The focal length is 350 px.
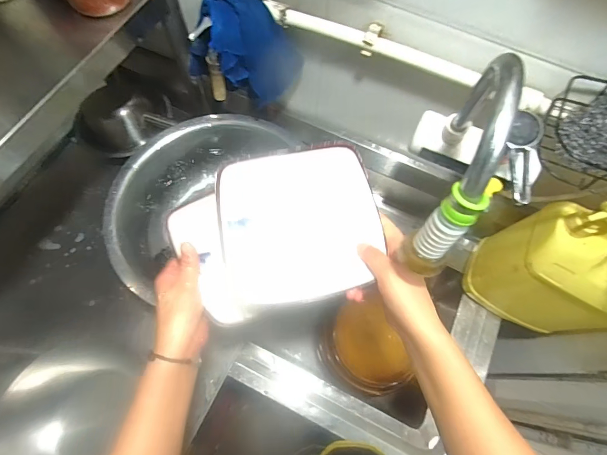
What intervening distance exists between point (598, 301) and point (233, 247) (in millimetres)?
505

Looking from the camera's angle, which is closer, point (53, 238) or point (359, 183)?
point (359, 183)

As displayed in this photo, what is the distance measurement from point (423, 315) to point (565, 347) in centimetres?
46.0

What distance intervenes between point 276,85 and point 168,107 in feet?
1.06

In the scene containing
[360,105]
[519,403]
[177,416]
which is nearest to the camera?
[177,416]

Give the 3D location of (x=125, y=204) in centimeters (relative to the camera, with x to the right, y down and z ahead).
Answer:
(-31.8, -4.1, 62.6)

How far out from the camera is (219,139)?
0.70 meters

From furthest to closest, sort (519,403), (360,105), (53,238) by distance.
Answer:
1. (519,403)
2. (53,238)
3. (360,105)

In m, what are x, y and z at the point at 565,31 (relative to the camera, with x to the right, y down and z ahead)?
(0.300, -0.225, 0.400)

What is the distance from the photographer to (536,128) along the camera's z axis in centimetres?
36.1

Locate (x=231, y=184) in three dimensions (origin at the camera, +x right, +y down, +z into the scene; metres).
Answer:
(-0.089, -0.054, 0.433)

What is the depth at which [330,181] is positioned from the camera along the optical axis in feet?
1.46

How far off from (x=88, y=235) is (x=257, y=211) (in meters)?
0.48

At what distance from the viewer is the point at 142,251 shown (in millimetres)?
631

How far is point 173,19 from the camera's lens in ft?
1.78

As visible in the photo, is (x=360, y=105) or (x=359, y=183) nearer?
(x=359, y=183)

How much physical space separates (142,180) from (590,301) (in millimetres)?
749

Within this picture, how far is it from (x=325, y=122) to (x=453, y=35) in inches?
11.35

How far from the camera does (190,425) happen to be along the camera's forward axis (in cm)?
56.9

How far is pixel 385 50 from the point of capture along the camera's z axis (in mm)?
484

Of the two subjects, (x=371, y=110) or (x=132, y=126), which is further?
(x=132, y=126)

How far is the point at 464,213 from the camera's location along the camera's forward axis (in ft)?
0.88

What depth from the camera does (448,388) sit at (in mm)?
350
